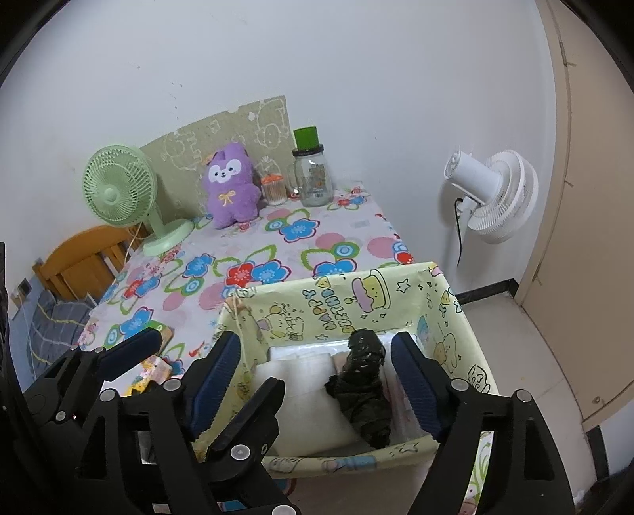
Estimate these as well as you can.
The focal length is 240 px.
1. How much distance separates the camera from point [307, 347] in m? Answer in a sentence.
Point [307, 347] appears at a camera distance of 0.258 m.
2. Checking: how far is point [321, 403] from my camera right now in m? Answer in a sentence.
Point [321, 403] is at a depth of 0.181 m.
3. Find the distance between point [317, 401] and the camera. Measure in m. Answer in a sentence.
From the viewpoint of this photo, point [317, 401] is 0.182 m away.
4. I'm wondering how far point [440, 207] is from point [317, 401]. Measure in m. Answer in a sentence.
The real-world distance between point [317, 401] and point [440, 207] is approximately 0.776 m.
